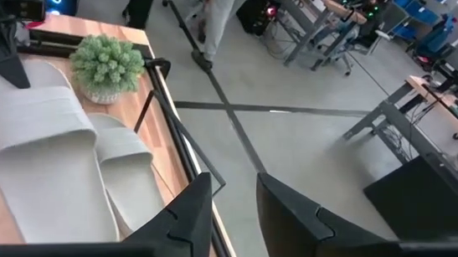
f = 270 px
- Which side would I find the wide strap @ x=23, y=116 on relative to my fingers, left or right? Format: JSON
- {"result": "left"}
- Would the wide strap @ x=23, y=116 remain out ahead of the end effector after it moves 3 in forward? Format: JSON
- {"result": true}
